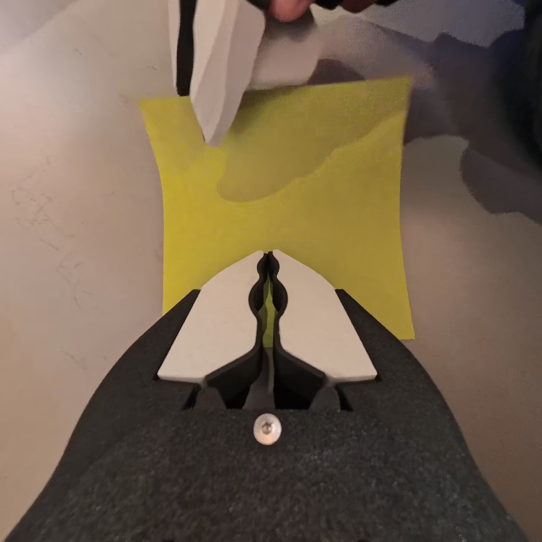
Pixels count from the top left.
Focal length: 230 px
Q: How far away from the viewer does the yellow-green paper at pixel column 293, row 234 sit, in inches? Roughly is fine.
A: about 6 in
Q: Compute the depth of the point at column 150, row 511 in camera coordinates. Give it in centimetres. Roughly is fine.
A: about 4 cm
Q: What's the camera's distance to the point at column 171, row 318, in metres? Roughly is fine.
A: about 0.08 m
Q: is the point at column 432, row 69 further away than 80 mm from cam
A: yes
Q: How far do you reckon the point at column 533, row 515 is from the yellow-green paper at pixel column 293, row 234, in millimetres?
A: about 206 mm
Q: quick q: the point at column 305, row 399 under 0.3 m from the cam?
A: yes
